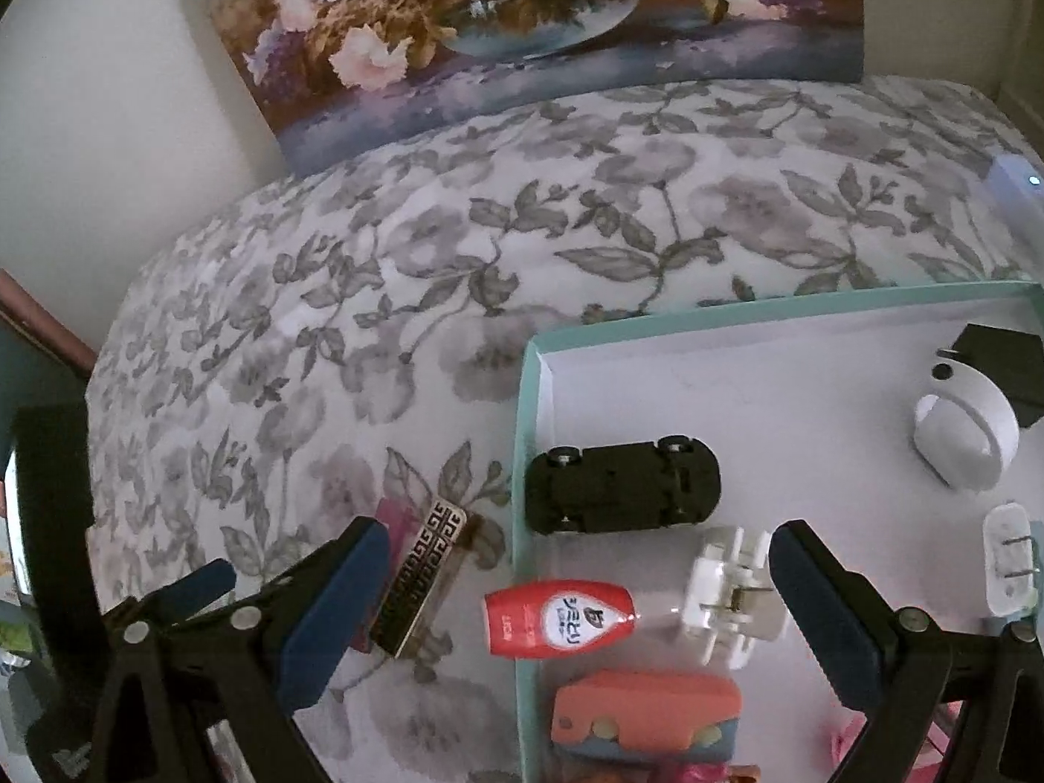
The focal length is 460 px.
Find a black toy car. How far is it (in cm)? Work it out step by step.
Location: (619, 486)
Opposite edges: (525, 496), (721, 476)
Size in pixels = sqrt((721 - 525)^2 + (496 - 476)^2) = 197 px
Real size ≈ 7.7 cm
Distance from the camera = focal length * real size / size in pixels = 460 * 7.7 / 197 = 18.0 cm
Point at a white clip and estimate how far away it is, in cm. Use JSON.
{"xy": [732, 595], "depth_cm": 12.8}
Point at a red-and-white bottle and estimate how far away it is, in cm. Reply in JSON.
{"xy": [560, 617], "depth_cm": 13.9}
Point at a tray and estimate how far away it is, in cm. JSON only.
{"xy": [526, 457], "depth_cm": 18.5}
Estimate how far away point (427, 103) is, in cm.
35.6
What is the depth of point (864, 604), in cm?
6.7
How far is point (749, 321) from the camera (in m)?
0.196
